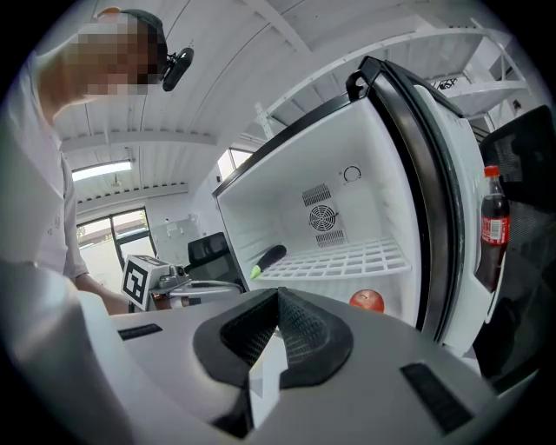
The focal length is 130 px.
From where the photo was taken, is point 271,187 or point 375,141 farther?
point 271,187

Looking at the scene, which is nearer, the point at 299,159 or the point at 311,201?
the point at 299,159

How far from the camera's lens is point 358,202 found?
1.045 feet

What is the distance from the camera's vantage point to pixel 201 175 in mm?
2763

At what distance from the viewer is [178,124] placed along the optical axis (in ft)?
4.480

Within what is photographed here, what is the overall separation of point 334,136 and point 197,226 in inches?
136.28

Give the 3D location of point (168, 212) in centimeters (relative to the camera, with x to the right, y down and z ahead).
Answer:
(-267.1, -26.3, 263.2)

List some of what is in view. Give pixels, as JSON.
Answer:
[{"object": "cola bottle", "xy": [493, 229]}]

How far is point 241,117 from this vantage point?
1.645 metres

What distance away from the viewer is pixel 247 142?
169.27 inches

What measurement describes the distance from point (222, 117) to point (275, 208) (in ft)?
7.034

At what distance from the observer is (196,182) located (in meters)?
2.967

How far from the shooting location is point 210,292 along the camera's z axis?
0.164m

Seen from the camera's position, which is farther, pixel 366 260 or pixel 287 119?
pixel 287 119

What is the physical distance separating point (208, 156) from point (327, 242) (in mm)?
2921

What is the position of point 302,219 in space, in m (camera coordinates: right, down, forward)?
(0.081, -0.013, 0.429)

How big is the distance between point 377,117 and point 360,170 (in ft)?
0.680

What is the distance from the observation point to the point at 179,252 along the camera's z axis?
8.124 feet
